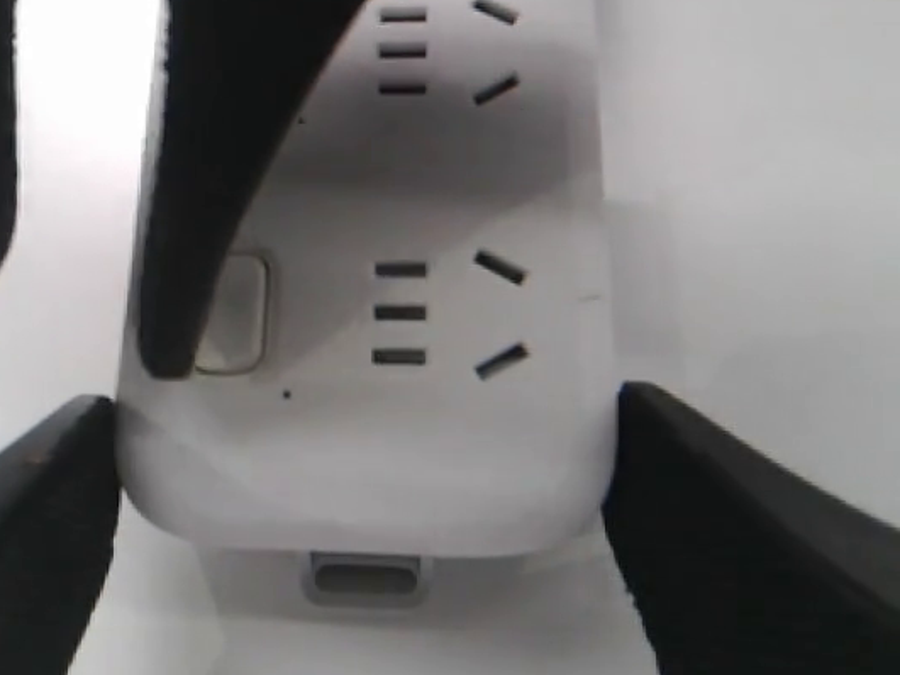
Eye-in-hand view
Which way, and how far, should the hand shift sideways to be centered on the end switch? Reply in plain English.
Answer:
0.7 inches to the left to line up with the end switch.
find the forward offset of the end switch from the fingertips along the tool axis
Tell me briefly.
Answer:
Close to 0.2 inches.
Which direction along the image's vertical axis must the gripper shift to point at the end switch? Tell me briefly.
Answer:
Head up to aim at the end switch.
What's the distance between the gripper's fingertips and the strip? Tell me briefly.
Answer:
0.5 inches, roughly.
